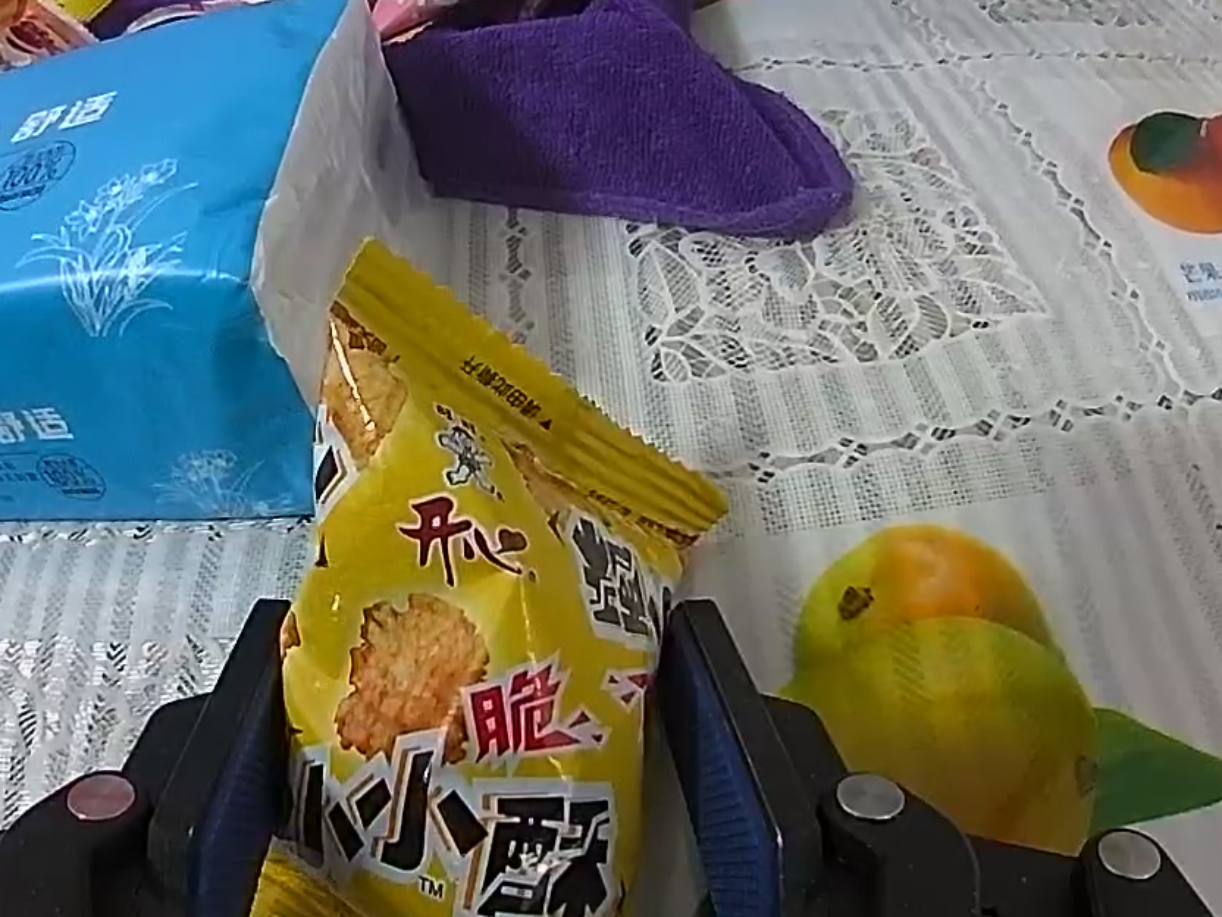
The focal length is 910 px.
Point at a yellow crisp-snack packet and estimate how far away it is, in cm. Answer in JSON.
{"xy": [470, 637], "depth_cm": 9.0}
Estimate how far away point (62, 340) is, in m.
0.125
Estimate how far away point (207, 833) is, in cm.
7.2
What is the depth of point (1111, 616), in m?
0.110
